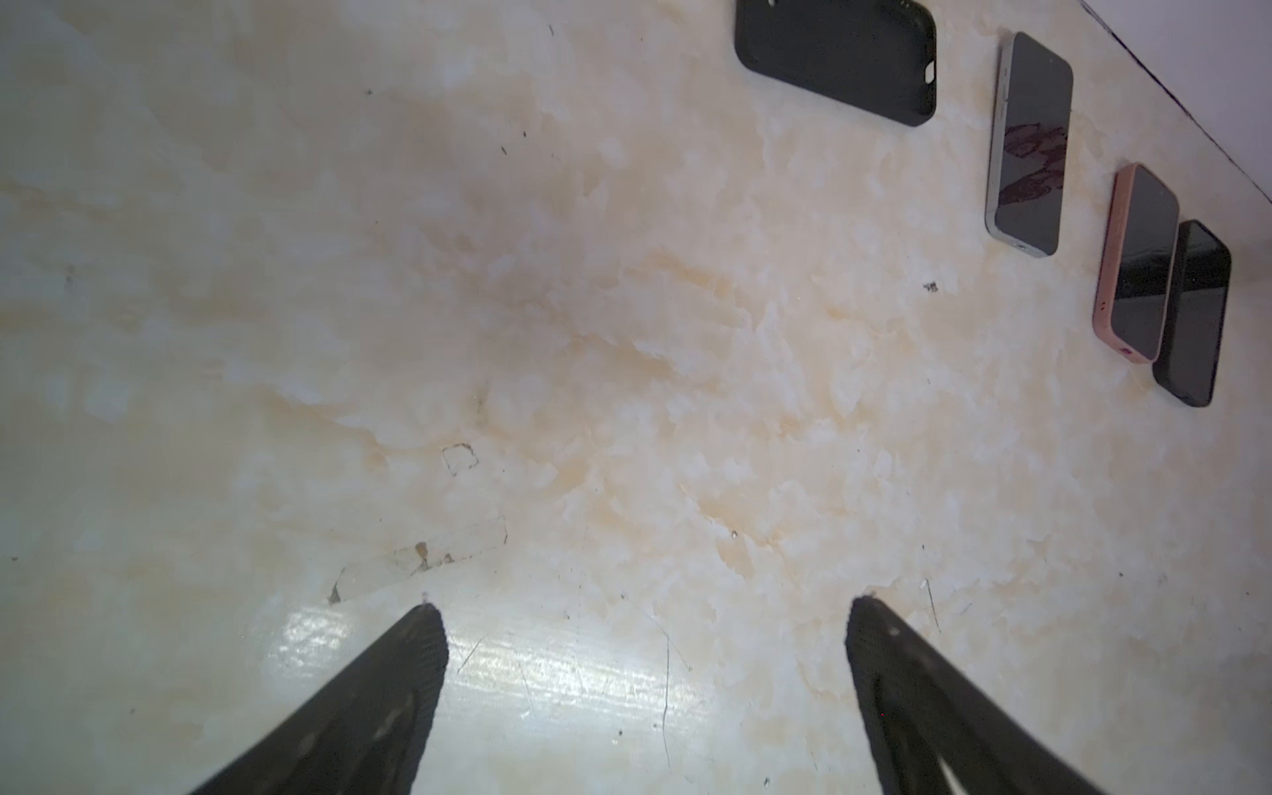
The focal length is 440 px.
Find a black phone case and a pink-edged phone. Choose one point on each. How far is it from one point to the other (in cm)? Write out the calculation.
Black phone case: pixel (854, 51), depth: about 27.9 cm
Pink-edged phone: pixel (1133, 291), depth: about 36.0 cm
Gap in the image plane: about 29.4 cm
Depth gap = 36.0 - 27.9 = 8.1 cm
Distance = sqrt(gap in the image plane^2 + depth gap^2) = sqrt(29.4^2 + 8.1^2) = 30.5 cm
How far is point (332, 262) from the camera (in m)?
0.180
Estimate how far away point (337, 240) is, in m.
0.181
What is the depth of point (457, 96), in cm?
20.0
